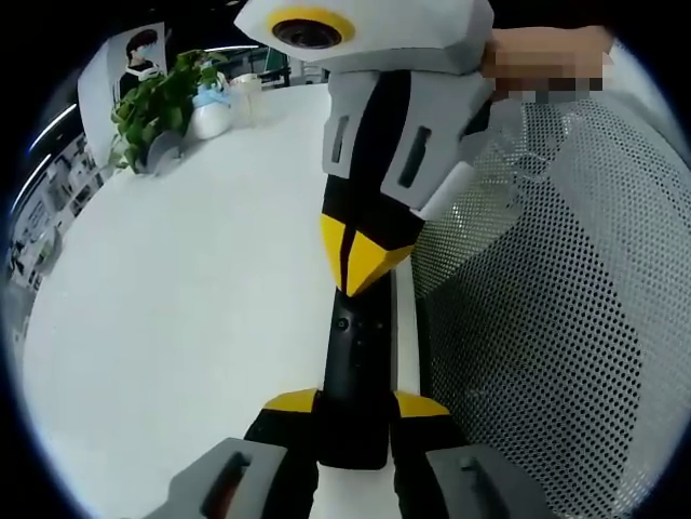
Order pixel (189, 157) and the black remote control by distance to the camera: which is closest? If something is missing from the image, reply 'None'.
The black remote control.
Camera-to-pixel (302, 406) range?
About 8.7 centimetres.
So how far away from us is pixel (332, 337) in this picture?
About 14.0 centimetres.
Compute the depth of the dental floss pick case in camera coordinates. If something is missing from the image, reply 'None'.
None
